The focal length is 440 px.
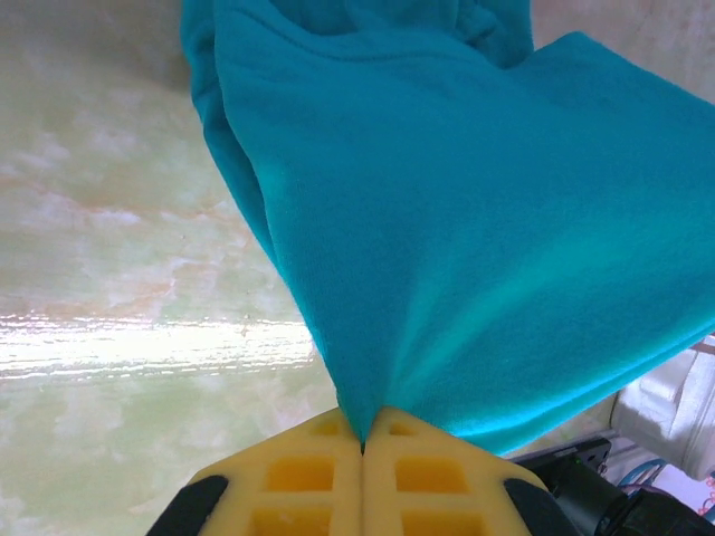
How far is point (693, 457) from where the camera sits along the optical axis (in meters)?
0.460

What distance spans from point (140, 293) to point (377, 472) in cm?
16.8

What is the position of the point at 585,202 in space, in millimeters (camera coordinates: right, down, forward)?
(94, -27, 179)

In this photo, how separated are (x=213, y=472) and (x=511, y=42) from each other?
0.269 meters

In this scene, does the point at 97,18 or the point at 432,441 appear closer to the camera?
the point at 432,441

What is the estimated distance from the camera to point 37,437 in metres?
0.192

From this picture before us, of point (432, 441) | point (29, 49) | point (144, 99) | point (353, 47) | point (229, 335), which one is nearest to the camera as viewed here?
point (432, 441)

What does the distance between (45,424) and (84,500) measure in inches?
1.88

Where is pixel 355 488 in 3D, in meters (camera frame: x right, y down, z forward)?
(0.000, 0.031, 0.061)

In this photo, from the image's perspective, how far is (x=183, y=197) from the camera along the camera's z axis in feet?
0.645

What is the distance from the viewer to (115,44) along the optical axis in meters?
0.167

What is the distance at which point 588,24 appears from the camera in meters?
0.307

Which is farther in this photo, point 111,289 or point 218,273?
point 218,273

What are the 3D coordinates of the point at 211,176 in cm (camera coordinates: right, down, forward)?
(-6.7, -4.2, 20.1)

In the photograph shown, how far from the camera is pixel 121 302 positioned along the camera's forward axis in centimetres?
19.5

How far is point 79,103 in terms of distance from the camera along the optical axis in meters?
0.167

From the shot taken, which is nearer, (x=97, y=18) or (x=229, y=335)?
(x=97, y=18)

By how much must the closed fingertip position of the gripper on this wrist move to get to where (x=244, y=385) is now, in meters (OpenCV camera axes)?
(-0.063, 0.035, 0.146)

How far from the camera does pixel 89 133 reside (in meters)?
0.171

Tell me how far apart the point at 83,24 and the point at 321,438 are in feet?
0.571

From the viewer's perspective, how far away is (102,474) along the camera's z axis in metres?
0.212

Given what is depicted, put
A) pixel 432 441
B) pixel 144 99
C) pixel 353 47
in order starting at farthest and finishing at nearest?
pixel 353 47
pixel 144 99
pixel 432 441

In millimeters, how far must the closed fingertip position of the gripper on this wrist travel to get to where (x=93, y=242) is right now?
147

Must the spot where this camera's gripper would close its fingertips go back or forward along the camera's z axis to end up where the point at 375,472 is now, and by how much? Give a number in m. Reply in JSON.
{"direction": "back", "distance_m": 0.030}

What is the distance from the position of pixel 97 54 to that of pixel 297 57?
0.076m

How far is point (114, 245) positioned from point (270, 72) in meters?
0.098

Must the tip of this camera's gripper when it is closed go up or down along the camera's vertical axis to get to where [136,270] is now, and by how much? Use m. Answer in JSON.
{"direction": "up", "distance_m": 0.028}
